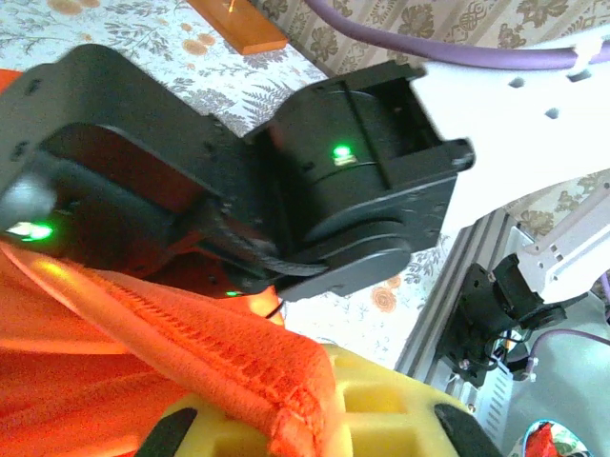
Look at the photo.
Of the spot at pixel <375, 268> and the spot at pixel <359, 369>, which is a longer way from the camera? Answer in a sentence. Of the spot at pixel <375, 268> and the spot at pixel <359, 369>, the one farther from the camera is the spot at pixel <375, 268>.
Who's farther from the camera here, the spot at pixel <414, 401> or the spot at pixel <592, 300>? Answer in a sentence. When the spot at pixel <414, 401> and the spot at pixel <592, 300> are compared by camera distance, the farther is the spot at pixel <592, 300>.
What's the distance from my viewpoint to the spot at pixel <420, 266>? Round it. Tell me briefly. The spot at pixel <420, 266> sits 55 cm from the camera.
How far away does the spot at pixel <428, 185> sit from the point where this was shot? Round it. Answer in a sentence. The distance between the lens and the spot at pixel <428, 185> is 13 cm.
Where along the depth axis is the spot at pixel <413, 45>, counting from the camera? Round it. Answer in a sentence. Measured from the camera, the spot at pixel <413, 45> is 16 cm away.
